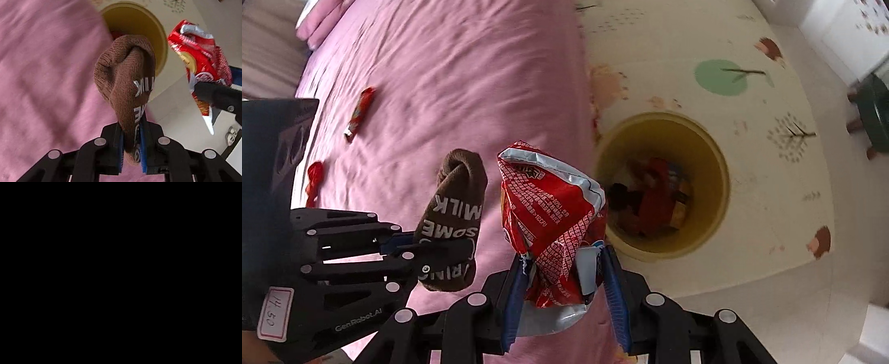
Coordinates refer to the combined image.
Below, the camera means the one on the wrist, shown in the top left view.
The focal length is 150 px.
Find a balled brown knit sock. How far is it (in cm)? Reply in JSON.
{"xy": [129, 71], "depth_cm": 9.4}
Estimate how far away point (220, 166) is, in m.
0.053
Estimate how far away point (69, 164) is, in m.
0.065
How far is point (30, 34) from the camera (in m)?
0.155
